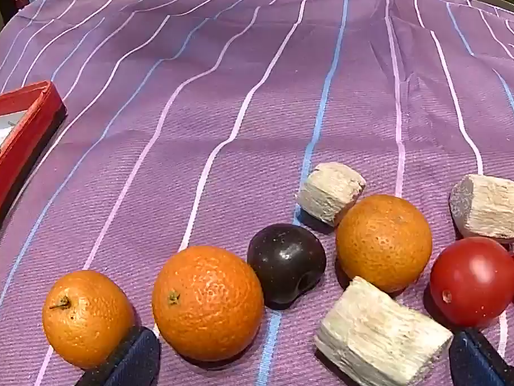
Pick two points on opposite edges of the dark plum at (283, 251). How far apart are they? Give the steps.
True span ≈ 2.5 cm
Endpoints: (272, 224), (302, 293)
Span in the image = √((302 - 272)² + (293 - 224)²) = 75 px
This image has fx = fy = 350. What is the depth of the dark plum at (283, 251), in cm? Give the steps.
Distance = focal length · true span / span in the image = 350 · 2.5 / 75 = 11.7 cm
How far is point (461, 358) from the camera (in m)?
0.096
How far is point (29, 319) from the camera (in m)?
0.110
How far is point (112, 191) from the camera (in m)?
0.152
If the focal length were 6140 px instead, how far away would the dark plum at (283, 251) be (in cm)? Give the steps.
Distance = focal length · true span / span in the image = 6140 · 2.5 / 75 = 204.7 cm
